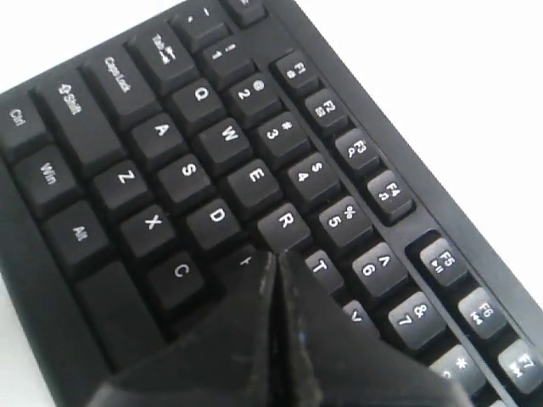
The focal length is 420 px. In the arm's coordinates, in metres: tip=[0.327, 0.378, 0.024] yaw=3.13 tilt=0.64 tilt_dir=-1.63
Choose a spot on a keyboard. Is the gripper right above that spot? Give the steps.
Keyboard: at (187, 170)
Where the gripper would land: (273, 304)
Error right in the picture ≈ -0.031 m
Error up in the picture ≈ 0.046 m
Picture right, in the arm's axes = (cos(yaw), sin(yaw)) = (cos(3.13), sin(3.13)) = (-1.000, 0.012)
Picture up, in the arm's axes = (-sin(yaw), cos(yaw)) = (-0.012, -1.000)
Move = error right · picture right + error up · picture up = -0.031 · (-1.000, 0.012) + 0.046 · (-0.012, -1.000) = (0.030, -0.046) m
New position = tip + move = (0.327, 0.378) + (0.030, -0.046) = (0.357, 0.332) m
Length of the move = √(0.030² + (-0.046)²) = 0.055 m
Lined up (within 0.02 m)? 0.055 ≥ 0.02, so no
